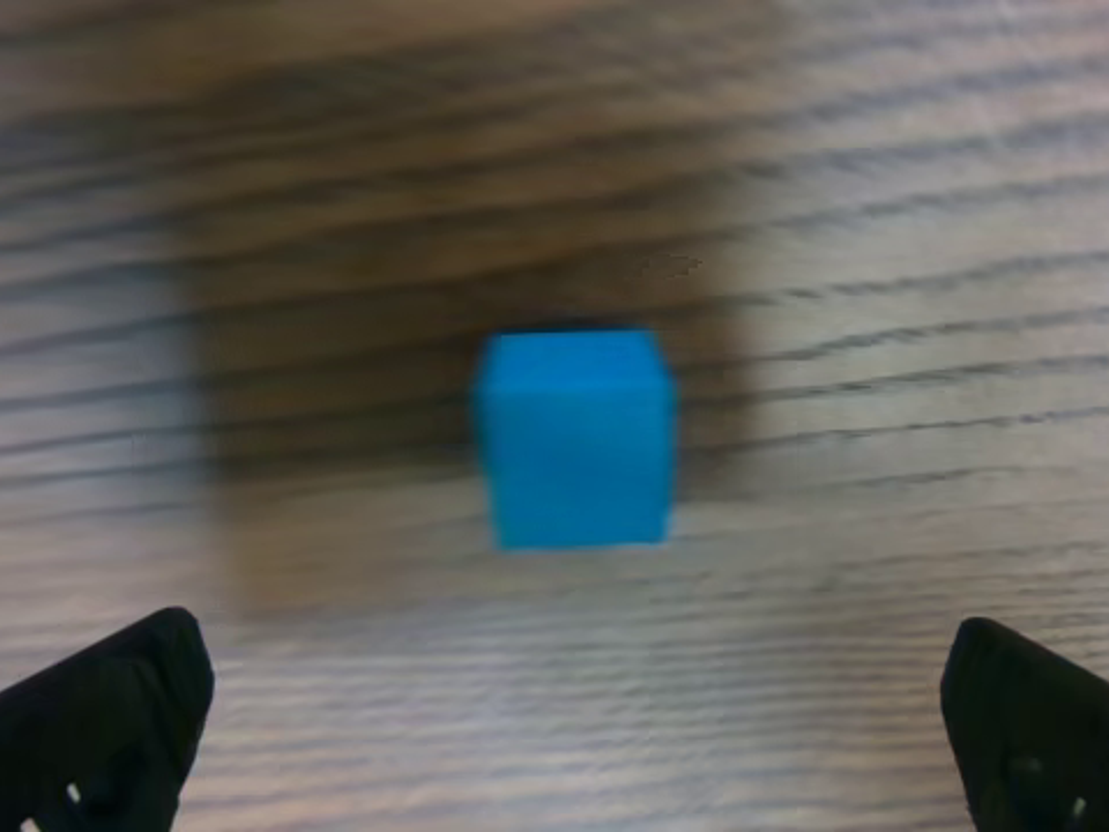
**Determine whether the blue cube seen at (576, 440) is wider than 0.5 inches. Answer yes or no.**
Yes.

